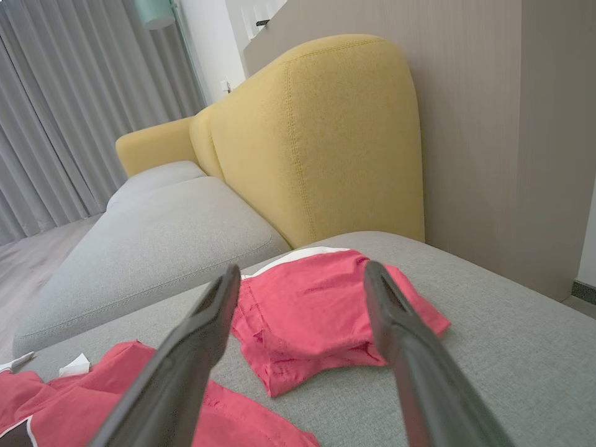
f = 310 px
If I'm looking through this camera, how far away is the surface at 94,33? [cm] Digits only. Answer: 291.6
Need depth of the surface at 55,266 from the camera. [cm] Digits only. Answer: 192.9
What's the distance from my viewpoint to the surface at 42,331? [cm] Digits only. Answer: 51.4
Say whether the surface at 285,38 sits closer to the lens than the surface at 551,72 does. Answer yes or no. Answer: No.
What is the distance between the camera and the surface at 284,76? [cm] Digits only. Answer: 56.1
How far is the surface at 551,72 to the surface at 285,38? [cm] Digits only. Answer: 91.3
Tell me how far into the scene the surface at 356,182 sits, measured from the camera. [cm] Digits only. Answer: 61.0
